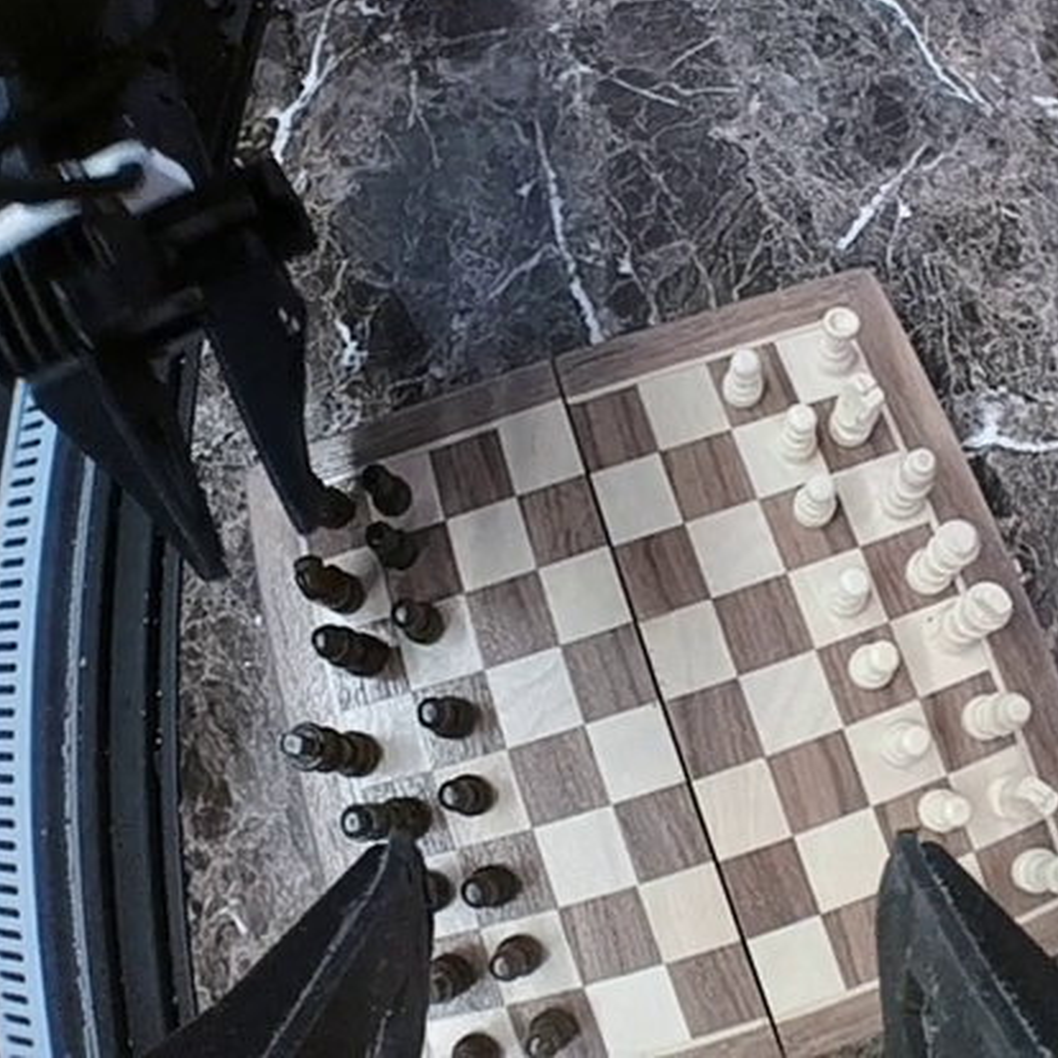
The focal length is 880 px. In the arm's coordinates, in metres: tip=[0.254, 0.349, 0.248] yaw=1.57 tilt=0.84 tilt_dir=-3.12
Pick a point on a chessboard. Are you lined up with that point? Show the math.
Chessboard: pixel (706, 790)
Going straight down, the gripper lands at: (673, 826)
Offset right in the image ≈ 0.012 m
Offset up in the image ≈ 0.012 m
Image right, in the arm's axes = (cos(yaw), sin(yaw)) = (cos(1.57), sin(1.57)) = (0.001, 1.000)
Image up, in the arm's axes = (-sin(yaw), cos(yaw)) = (-1.000, 0.001)
Move = offset right × image right + offset up × image up = 0.012 × (0.001, 1.000) + 0.012 × (-1.000, 0.001) = (-0.012, 0.012) m
Target = tip + move = (0.254, 0.349) + (-0.012, 0.012) = (0.242, 0.361) m
Distance to move = √((-0.012)² + 0.012²) = 0.017 m
Lined up (within 0.02 m)? 0.017 < 0.02, so yes
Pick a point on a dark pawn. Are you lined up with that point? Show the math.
Dark pawn: pixel (330, 586)
Going straight down, the gripper lands at: (673, 826)
Offset right in the image ≈ -0.128 m
Offset up in the image ≈ 0.084 m
Image right, in the arm's axes = (cos(yaw), sin(yaw)) = (cos(1.57), sin(1.57)) = (0.001, 1.000)
Image up, in the arm's axes = (-sin(yaw), cos(yaw)) = (-1.000, 0.001)
Move = offset right × image right + offset up × image up = -0.128 × (0.001, 1.000) + 0.084 × (-1.000, 0.001) = (-0.084, -0.128) m
Target = tip + move = (0.254, 0.349) + (-0.084, -0.128) = (0.170, 0.221) m
Distance to move = √((-0.084)² + (-0.128)²) = 0.153 m
Lined up (within 0.02 m)? 0.153 ≥ 0.02, so no
